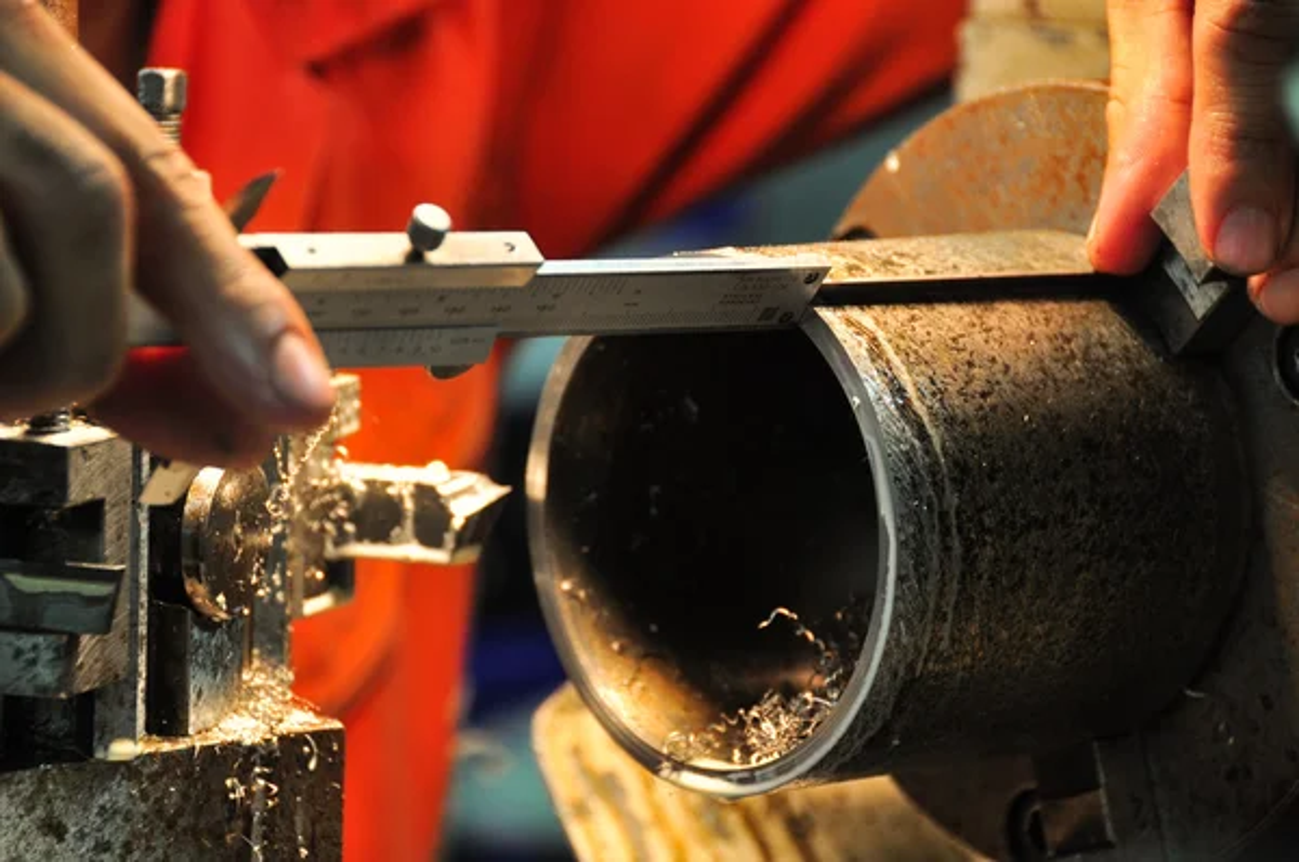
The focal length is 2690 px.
(1) Hey, how wide's the metal cylinder workpiece @ x=880, y=538? Round it.
Solution: about 12 centimeters
(2) What is the distance between the vernier caliper @ x=598, y=297 and the metal cylinder workpiece @ x=880, y=538, measured point to point? Round it.
Solution: about 9 centimeters
(3) Give me the range from the camera to the metal cylinder workpiece @ x=880, y=538. Round it.
Solution: about 64 centimeters
(4) I'm curious how long the metal cylinder workpiece @ x=880, y=538 is. Round it.
Solution: about 18 centimeters
